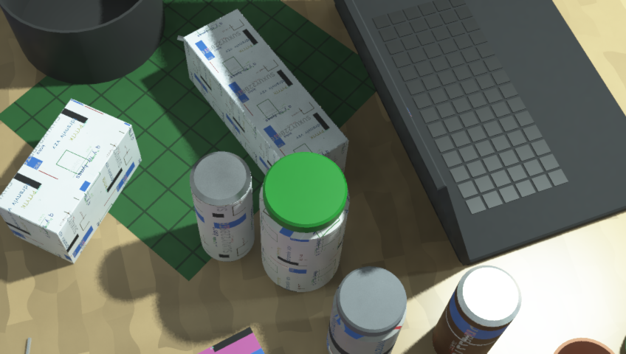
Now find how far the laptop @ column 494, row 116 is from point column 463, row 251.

About 18.7 cm.

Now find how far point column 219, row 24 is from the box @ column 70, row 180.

About 22.4 cm.

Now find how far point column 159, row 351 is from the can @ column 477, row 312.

About 30.3 cm.

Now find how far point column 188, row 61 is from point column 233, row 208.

About 23.5 cm.

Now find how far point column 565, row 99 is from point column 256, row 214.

About 36.1 cm.

